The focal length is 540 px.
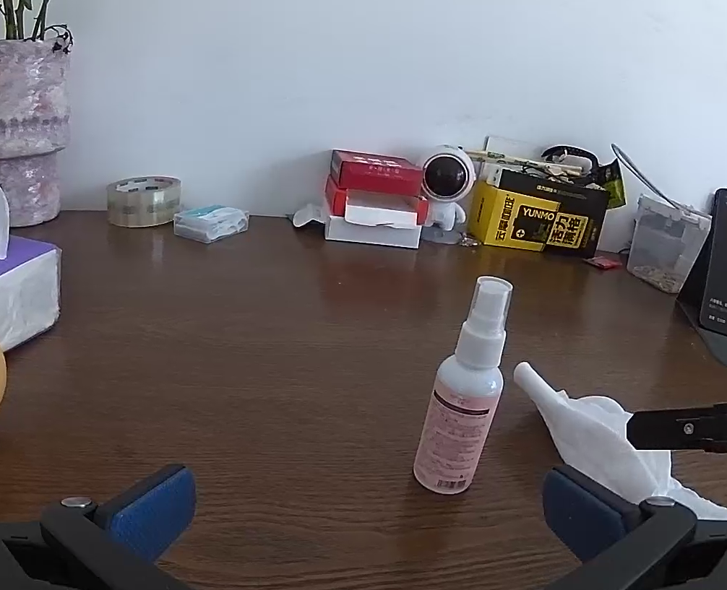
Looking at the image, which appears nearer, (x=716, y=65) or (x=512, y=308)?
(x=512, y=308)

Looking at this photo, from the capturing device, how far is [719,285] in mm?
548

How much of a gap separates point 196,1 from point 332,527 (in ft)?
2.04

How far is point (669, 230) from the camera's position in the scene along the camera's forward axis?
66.0 centimetres

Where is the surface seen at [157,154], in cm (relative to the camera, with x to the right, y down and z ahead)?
(-26.4, -18.4, 64.7)

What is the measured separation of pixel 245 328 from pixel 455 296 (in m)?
0.22

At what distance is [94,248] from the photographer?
513mm

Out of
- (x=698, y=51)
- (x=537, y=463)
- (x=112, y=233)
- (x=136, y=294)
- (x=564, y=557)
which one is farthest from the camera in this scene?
(x=698, y=51)

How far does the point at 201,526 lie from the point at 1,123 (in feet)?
1.71

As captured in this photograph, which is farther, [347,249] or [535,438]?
[347,249]

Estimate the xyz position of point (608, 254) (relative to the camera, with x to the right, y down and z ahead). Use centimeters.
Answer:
(37.8, -6.8, 77.7)

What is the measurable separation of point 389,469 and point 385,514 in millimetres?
35

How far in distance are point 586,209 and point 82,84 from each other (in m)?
0.70

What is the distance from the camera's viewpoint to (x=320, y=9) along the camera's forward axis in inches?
24.24

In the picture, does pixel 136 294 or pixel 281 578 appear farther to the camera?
pixel 136 294

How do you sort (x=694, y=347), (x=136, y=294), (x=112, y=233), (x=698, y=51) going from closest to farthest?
(x=136, y=294) < (x=694, y=347) < (x=112, y=233) < (x=698, y=51)

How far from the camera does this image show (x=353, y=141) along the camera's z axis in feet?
2.28

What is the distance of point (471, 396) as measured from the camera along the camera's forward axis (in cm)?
23.8

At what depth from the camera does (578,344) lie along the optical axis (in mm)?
462

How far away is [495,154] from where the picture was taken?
2.294 ft

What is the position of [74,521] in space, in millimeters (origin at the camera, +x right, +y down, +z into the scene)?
(-51, 39, 79)

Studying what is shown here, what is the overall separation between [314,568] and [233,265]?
1.171ft

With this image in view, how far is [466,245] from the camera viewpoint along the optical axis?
0.69 m
